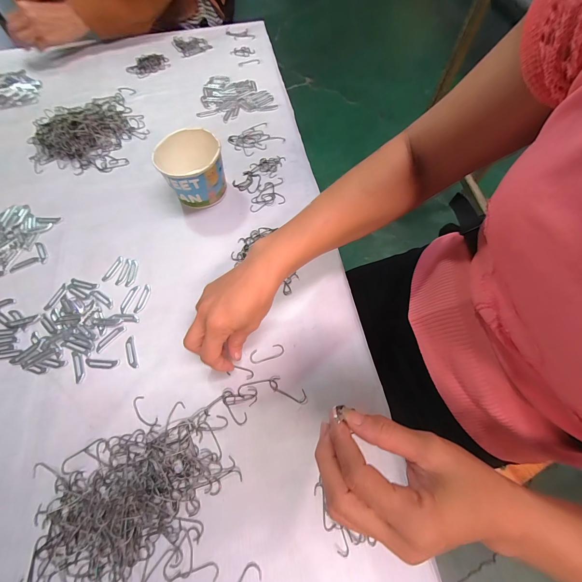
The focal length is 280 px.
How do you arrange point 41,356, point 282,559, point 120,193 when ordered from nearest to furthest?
point 282,559 → point 41,356 → point 120,193

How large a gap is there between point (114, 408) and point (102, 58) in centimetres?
75.2

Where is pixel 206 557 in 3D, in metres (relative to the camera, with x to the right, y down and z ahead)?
(-0.079, 0.249, 0.259)

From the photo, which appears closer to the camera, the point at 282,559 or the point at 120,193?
the point at 282,559

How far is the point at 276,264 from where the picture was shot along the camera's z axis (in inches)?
10.75

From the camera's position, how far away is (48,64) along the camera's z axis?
0.599 meters

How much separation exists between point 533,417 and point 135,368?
423 mm

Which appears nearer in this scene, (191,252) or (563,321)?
(563,321)

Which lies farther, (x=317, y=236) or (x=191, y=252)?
(x=191, y=252)

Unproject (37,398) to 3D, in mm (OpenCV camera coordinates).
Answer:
(-293, 125, 320)

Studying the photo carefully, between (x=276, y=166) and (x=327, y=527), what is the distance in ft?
1.581

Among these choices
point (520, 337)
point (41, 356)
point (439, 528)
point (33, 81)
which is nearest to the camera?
point (439, 528)

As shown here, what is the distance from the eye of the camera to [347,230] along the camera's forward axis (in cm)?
29.7

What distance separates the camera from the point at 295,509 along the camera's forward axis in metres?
0.270

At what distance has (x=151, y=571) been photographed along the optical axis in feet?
0.835

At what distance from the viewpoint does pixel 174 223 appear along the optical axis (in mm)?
421

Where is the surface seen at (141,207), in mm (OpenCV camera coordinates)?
(-236, -131, 437)

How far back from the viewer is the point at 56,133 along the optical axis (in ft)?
1.516

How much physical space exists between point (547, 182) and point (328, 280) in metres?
0.235

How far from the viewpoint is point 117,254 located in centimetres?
39.9

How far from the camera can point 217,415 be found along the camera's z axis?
0.311 meters

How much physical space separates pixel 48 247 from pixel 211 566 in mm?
452

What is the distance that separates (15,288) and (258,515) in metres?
0.425
